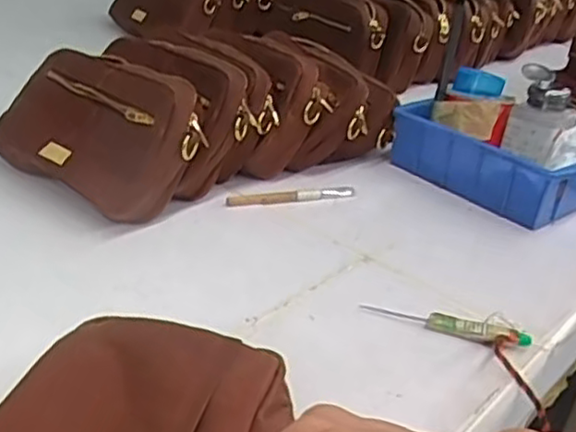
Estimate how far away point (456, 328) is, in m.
0.483
